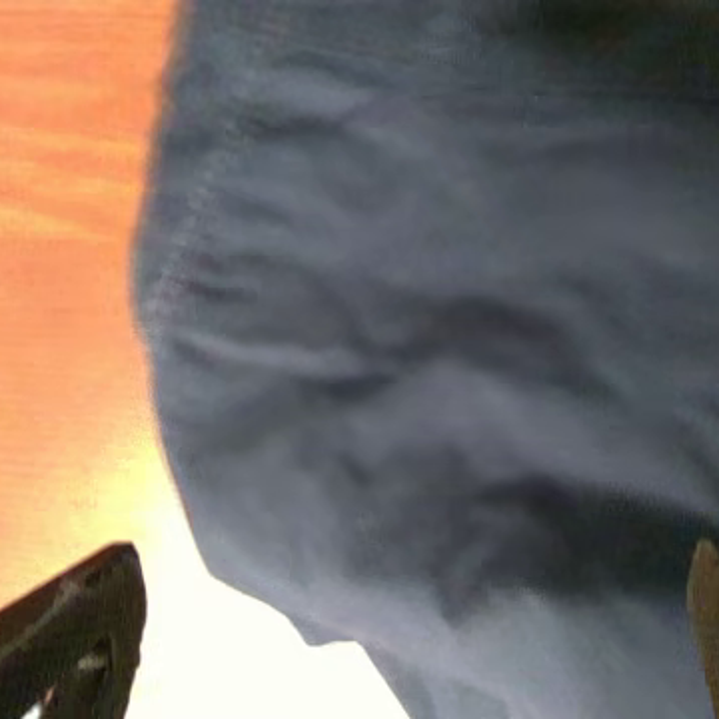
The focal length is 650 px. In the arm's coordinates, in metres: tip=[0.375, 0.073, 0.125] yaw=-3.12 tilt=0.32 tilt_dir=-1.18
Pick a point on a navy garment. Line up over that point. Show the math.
Navy garment: at (598, 300)
Going straight down, the gripper lands at: (456, 423)
Offset right in the picture ≈ 0.044 m
Offset up in the picture ≈ 0.038 m
Picture right, in the arm's axes = (cos(yaw), sin(yaw)) = (cos(-3.12), sin(-3.12)) = (-1.000, -0.022)
Picture up, in the arm's axes = (-sin(yaw), cos(yaw)) = (0.022, -1.000)
Move = offset right × picture right + offset up × picture up = 0.044 × (-1.000, -0.022) + 0.038 × (0.022, -1.000) = (-0.043, -0.039) m
New position = tip + move = (0.375, 0.073) + (-0.043, -0.039) = (0.332, 0.034) m
Distance to move = √((-0.043)² + (-0.039)²) = 0.058 m
Already lined up (within 0.02 m)? 0.058 ≥ 0.02, so no
